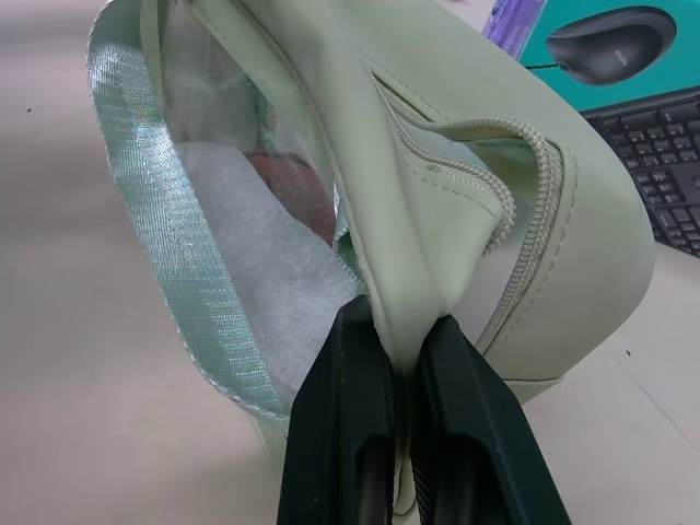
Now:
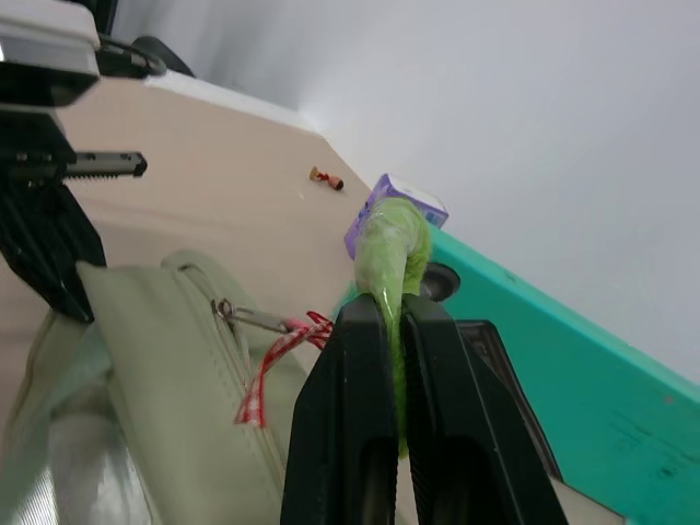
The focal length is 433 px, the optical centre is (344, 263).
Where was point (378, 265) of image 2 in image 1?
moved
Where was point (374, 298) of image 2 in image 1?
on the gripper
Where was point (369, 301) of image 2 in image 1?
on the gripper
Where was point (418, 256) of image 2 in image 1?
moved
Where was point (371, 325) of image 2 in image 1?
on the gripper
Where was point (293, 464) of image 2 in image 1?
on the gripper
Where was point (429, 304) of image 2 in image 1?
on the gripper
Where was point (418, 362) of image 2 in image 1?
on the gripper
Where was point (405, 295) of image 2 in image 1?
on the gripper
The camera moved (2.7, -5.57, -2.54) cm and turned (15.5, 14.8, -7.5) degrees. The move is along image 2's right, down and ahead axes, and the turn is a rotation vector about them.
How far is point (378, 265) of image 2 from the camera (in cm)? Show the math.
Same point in image 1: it moved, so can't triangulate
Depth by eye ~ 9.3 cm
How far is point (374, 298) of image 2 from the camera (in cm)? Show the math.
Same point in image 1: it moves with the camera, so can't triangulate
Depth by eye ~ 8.8 cm
